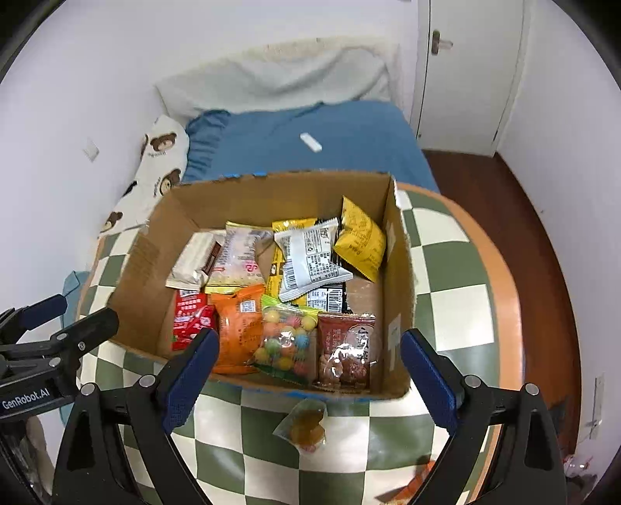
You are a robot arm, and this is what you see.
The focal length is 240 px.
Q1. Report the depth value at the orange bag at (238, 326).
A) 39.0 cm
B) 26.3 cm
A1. B

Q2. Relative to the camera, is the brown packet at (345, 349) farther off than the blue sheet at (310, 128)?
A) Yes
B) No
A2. B

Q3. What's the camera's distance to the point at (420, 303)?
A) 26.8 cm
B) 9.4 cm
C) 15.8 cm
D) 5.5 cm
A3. A

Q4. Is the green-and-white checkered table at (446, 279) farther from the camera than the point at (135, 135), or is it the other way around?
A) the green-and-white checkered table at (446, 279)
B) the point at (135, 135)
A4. B

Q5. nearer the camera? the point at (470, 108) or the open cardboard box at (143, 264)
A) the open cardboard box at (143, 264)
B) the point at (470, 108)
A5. A

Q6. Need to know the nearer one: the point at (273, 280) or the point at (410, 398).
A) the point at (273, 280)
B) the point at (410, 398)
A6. B

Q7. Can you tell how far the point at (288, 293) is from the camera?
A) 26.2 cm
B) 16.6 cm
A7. A

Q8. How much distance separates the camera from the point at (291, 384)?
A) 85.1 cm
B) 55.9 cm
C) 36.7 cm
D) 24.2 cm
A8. D

